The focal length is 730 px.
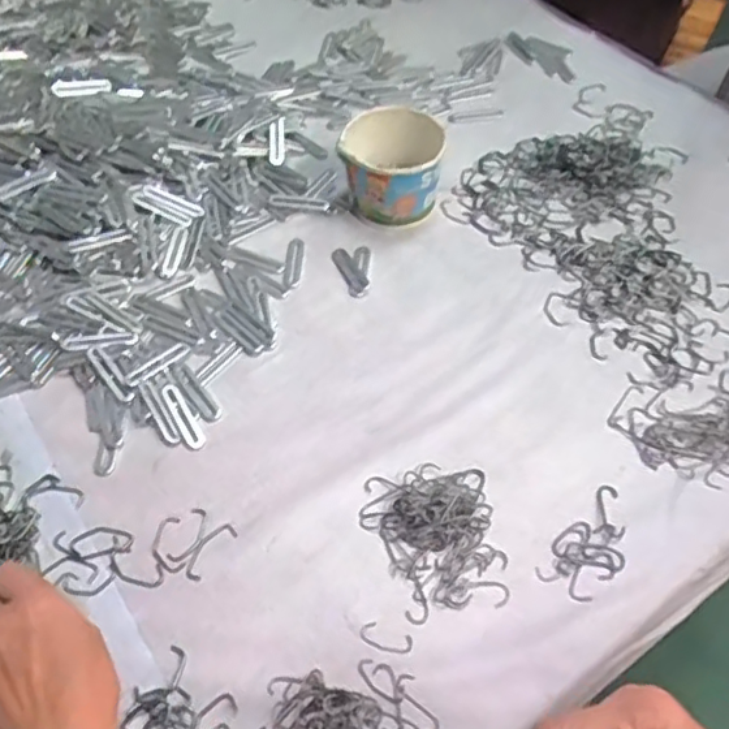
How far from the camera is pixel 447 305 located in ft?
2.05

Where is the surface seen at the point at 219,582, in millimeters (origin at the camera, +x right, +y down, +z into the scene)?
(-95, 143, 481)

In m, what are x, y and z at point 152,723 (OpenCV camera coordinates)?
(-0.124, 0.210, 0.429)

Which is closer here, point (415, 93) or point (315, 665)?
point (315, 665)

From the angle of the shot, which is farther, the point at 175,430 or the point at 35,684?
the point at 175,430

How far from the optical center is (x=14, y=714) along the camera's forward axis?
36.4 cm

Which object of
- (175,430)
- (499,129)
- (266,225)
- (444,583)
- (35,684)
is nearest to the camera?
(35,684)

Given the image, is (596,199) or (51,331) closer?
(51,331)

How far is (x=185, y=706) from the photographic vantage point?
43.4 cm

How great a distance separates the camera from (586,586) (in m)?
0.48

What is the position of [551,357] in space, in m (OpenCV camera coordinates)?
(0.151, -0.006, 0.593)

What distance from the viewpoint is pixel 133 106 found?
0.74m

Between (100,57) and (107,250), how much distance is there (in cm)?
32.1

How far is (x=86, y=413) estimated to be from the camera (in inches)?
22.08

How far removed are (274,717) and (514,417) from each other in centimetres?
27.0

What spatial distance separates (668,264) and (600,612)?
0.33 m

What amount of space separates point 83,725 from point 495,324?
410mm

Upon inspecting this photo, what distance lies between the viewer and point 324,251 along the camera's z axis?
2.194ft

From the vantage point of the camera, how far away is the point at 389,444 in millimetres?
550

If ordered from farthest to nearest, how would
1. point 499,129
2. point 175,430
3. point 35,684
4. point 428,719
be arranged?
point 499,129 → point 175,430 → point 428,719 → point 35,684

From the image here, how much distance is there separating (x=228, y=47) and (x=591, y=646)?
74.9cm

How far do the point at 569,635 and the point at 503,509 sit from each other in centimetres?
9.1

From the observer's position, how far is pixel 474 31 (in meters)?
0.90
